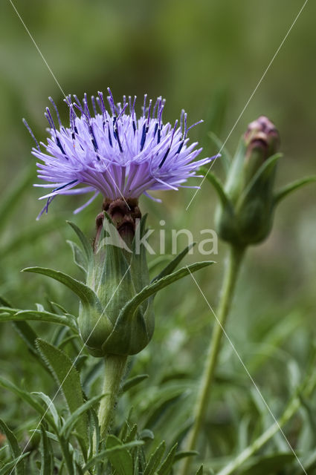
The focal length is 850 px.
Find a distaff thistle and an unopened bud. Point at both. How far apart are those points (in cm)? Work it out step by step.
Distaff thistle: pixel (120, 184), depth ≈ 18.4 cm
Unopened bud: pixel (250, 187), depth ≈ 22.4 cm
Offset across the image ≈ 3.3 cm
Depth offset = 22.4 - 18.4 = 4.0 cm
Straight-line distance = √(offset across the image² + depth offset²) = √(3.3² + 4.0²) = 5.2 cm
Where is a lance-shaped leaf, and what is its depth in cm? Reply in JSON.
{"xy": [66, 381], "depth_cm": 17.0}
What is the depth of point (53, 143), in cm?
18.1
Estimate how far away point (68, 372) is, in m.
0.169
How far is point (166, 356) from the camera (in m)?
0.266
